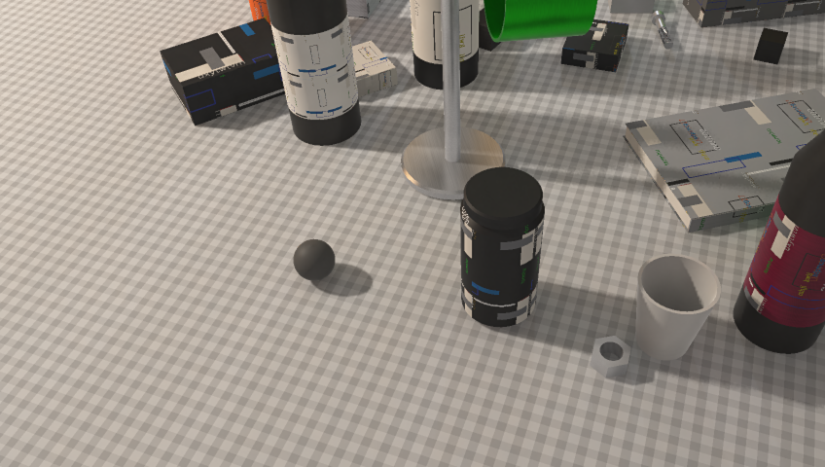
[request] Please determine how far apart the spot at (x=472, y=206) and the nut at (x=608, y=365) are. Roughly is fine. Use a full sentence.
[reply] Measured point to point, the spot at (x=472, y=206) and the nut at (x=608, y=365) are 19 cm apart.
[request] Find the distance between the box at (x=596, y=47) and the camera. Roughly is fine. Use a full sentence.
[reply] The camera sees the box at (x=596, y=47) at a depth of 102 cm.
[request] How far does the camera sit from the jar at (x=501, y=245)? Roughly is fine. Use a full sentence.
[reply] Along the camera's viewing axis, the jar at (x=501, y=245) is 64 cm out.
